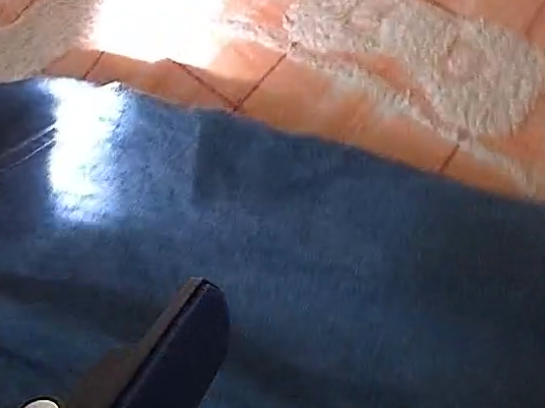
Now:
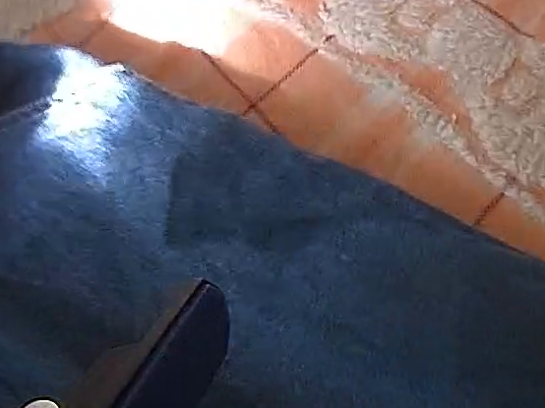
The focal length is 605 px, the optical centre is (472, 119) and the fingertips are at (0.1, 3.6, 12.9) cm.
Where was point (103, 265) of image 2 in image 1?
[125, 253]
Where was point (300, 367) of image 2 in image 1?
[302, 309]
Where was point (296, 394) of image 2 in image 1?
[302, 333]
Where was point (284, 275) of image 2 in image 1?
[279, 236]
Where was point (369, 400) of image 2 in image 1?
[364, 328]
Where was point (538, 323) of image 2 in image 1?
[499, 242]
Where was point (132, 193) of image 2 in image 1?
[143, 188]
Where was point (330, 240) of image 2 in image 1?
[315, 198]
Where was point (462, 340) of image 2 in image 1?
[439, 265]
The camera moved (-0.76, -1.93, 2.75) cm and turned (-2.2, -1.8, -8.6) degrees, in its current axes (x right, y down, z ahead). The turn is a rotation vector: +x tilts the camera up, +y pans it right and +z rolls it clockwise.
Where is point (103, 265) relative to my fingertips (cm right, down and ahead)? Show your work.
Match in image 1: (125, 253)
Lens distortion: too large to triangulate
Depth ≈ 12.7 cm
Right of the camera ≈ -9.2 cm
Down from the camera ≈ 3.6 cm
Offset = (right, down, depth) − fingertips = (-9.2, 3.6, 12.7) − (0.1, 3.6, 12.9) = (-9.3, 0.0, -0.2) cm
Would the fingertips close on that exact spot? no
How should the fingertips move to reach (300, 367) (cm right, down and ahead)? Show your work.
Match in image 1: (302, 309)
Lens distortion: too large to triangulate
Depth ≈ 12.3 cm
Right of the camera ≈ -3.8 cm
Down from the camera ≈ 5.5 cm
Offset = (right, down, depth) − fingertips = (-3.8, 5.5, 12.3) − (0.1, 3.6, 12.9) = (-3.9, 1.9, -0.6) cm
Would the fingertips close on that exact spot? maybe
